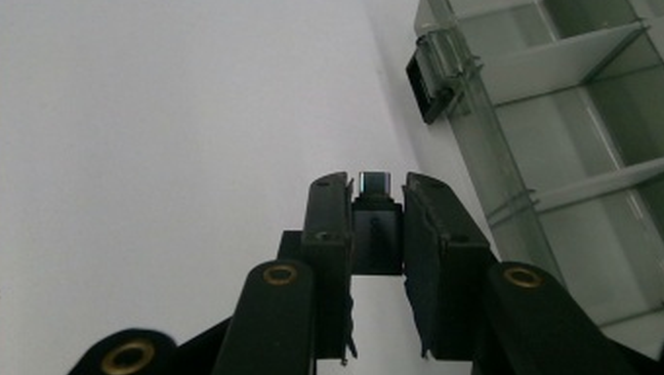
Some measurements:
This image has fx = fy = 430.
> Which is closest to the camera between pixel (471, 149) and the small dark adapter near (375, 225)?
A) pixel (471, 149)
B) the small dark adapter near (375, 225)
B
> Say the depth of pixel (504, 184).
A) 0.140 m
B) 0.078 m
A
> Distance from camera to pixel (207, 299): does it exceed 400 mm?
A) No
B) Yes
A
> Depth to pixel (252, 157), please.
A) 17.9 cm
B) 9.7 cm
A
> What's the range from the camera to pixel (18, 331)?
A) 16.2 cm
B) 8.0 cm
A
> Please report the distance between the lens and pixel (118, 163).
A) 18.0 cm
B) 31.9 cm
A
